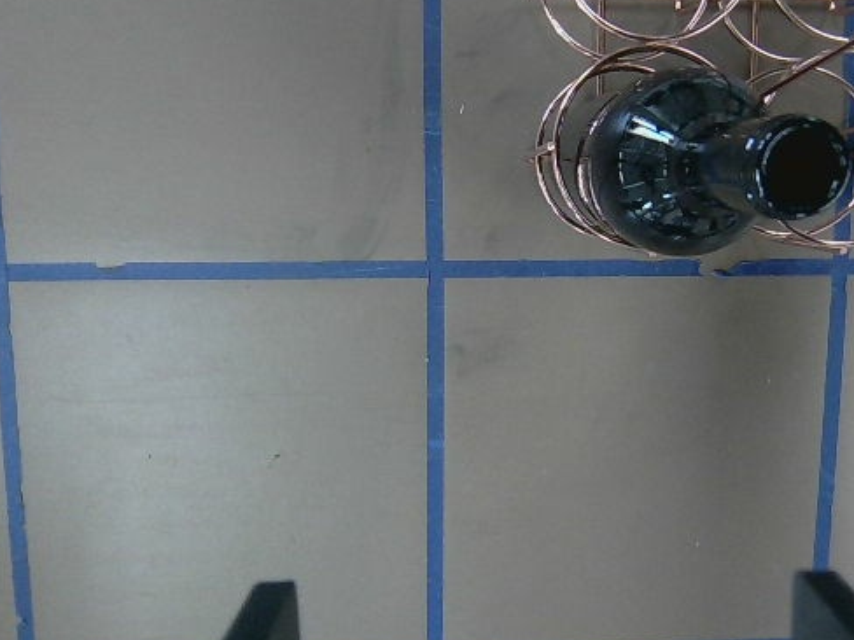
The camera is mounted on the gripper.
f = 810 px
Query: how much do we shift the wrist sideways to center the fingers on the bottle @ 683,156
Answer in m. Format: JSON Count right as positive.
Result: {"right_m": 0.06}
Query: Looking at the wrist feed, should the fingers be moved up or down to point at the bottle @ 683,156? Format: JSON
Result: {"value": "up"}
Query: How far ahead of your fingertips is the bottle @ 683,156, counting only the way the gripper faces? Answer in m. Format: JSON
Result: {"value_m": 0.13}
